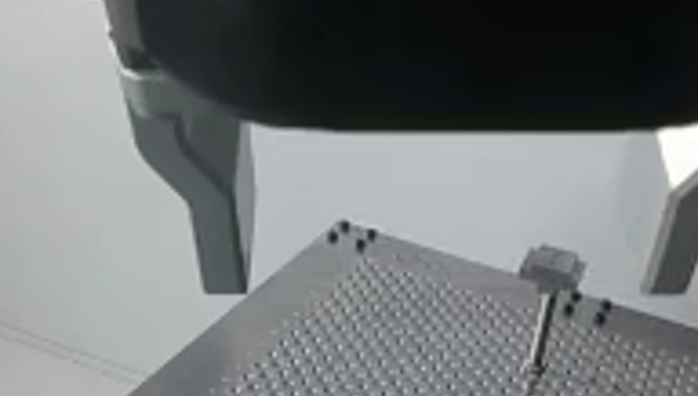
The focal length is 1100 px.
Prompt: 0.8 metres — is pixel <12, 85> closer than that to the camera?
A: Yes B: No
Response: B

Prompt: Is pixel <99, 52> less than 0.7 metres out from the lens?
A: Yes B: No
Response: B

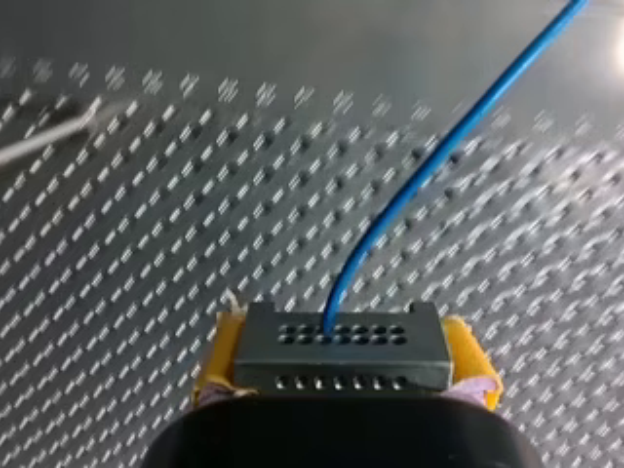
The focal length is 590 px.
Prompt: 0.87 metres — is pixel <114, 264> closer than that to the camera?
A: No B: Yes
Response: B

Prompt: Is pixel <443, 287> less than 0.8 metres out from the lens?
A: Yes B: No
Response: A

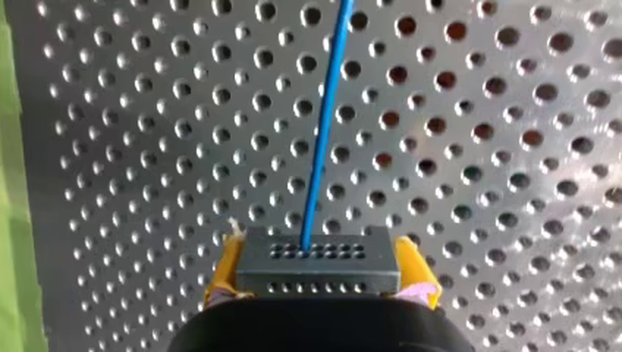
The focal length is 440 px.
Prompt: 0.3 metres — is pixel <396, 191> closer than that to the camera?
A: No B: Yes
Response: B

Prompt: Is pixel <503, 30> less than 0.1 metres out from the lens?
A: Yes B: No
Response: B

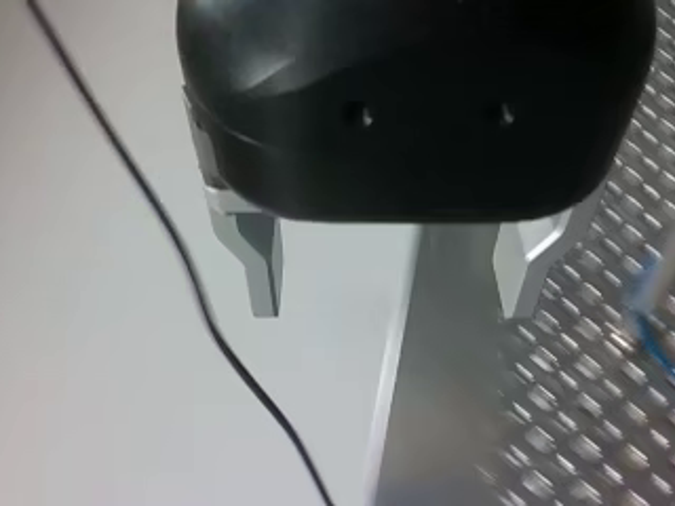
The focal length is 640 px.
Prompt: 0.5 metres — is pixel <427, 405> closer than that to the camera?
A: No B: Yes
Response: B

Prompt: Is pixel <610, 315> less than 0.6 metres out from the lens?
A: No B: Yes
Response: B

